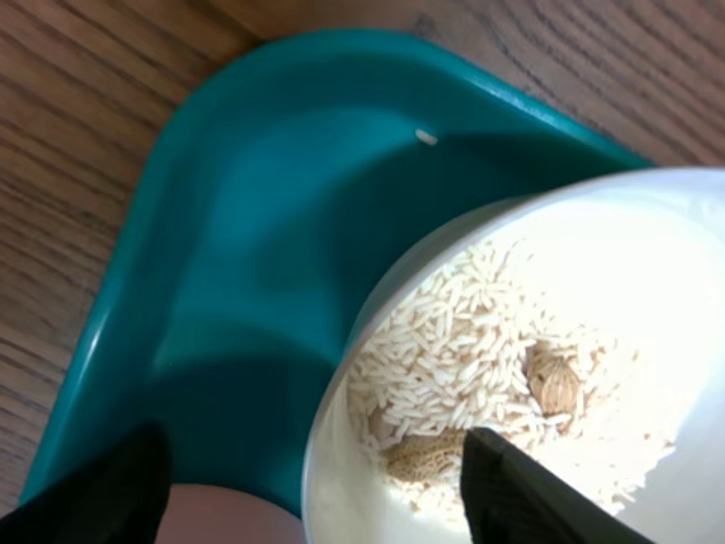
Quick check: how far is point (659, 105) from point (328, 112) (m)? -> My estimate is 0.083 m.
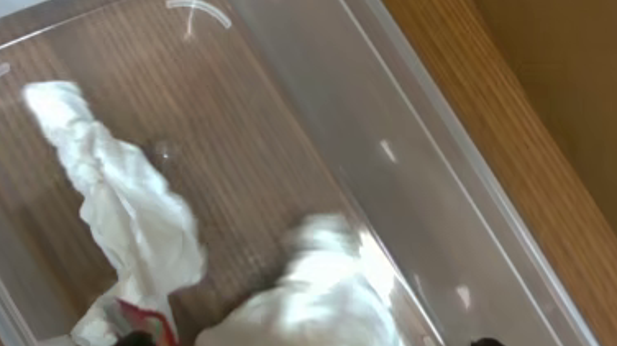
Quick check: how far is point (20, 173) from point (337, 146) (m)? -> My estimate is 0.165 m.
